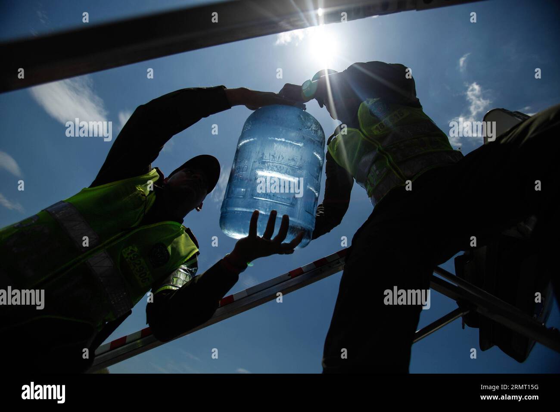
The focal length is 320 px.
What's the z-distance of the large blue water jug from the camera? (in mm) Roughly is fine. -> 984mm
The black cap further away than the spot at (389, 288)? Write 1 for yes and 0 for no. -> 1
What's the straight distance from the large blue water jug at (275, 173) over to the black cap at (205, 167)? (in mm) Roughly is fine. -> 224mm
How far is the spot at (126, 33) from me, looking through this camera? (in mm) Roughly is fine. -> 376mm
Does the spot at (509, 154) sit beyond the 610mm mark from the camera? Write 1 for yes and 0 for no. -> 0
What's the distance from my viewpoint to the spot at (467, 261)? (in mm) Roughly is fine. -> 857mm
